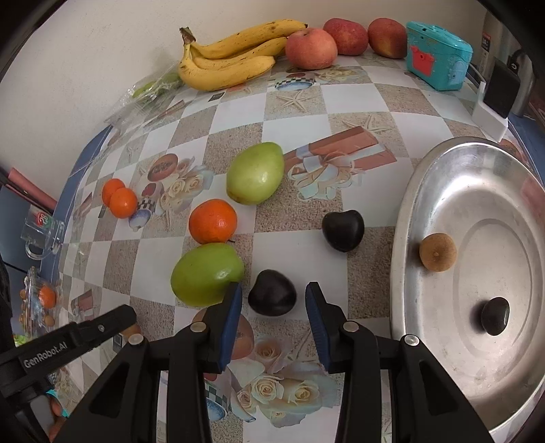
(1) What is the true 3D distance from the metal tray at pixel (409,191) to point (228,77) in cm? Just the number.
Solution: 27.3
(2) What is the true 3D distance from point (439,166) to the dark fruit at pixel (271,297) in cm? Just the number.
Solution: 14.0
(3) What is the true 3D distance from point (187,99) to point (261,394) in cm? Just the number.
Solution: 39.8
(4) What is the true 3D distance from point (347,293) to point (95,196) in cm? Just the number.
Solution: 39.9
(5) Find the depth of point (439,166). Answer in cm. Just the number.
Solution: 10.2
(6) How far from the camera would you say the metal tray at pixel (409,191) is in cm? Just the number.
Solution: 9.9
